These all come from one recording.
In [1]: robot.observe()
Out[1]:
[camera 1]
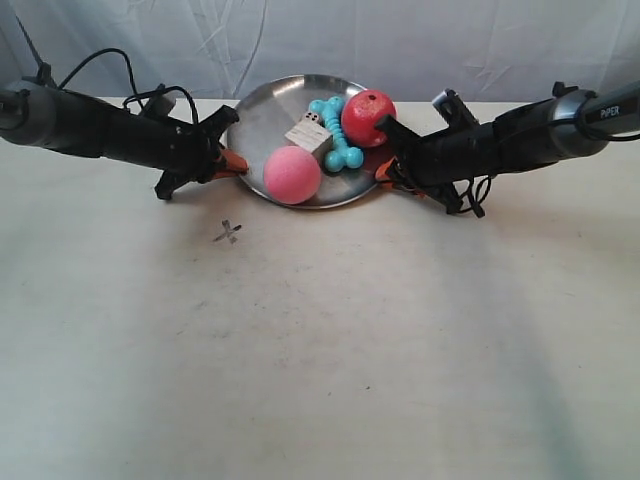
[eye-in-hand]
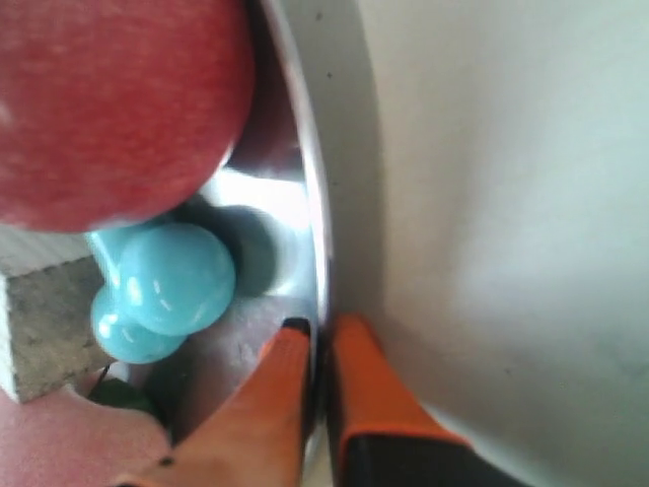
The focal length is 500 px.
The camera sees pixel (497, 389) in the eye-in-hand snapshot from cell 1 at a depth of 4 in.
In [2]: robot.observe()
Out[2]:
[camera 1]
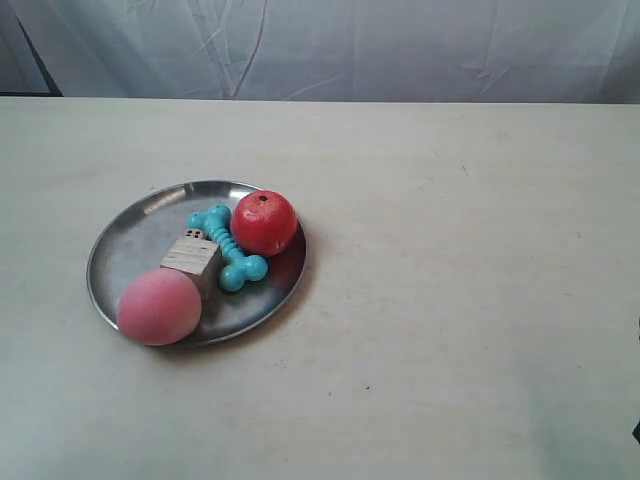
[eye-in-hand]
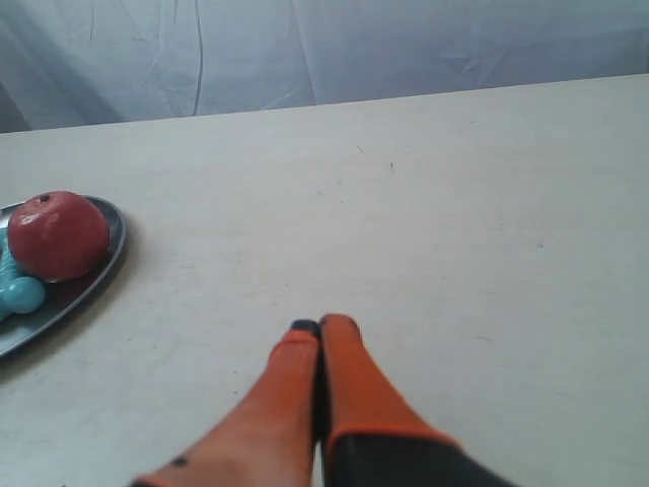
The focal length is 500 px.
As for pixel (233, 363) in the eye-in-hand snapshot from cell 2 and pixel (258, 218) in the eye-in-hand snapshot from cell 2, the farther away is pixel (258, 218) in the eye-in-hand snapshot from cell 2.
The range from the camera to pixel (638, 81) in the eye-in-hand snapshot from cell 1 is 3 in.
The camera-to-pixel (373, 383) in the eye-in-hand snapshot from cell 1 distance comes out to 3 in.
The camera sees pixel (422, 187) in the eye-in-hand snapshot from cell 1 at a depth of 4 in.
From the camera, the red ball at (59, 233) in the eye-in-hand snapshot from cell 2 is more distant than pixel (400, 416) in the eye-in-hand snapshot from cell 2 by 14 in.
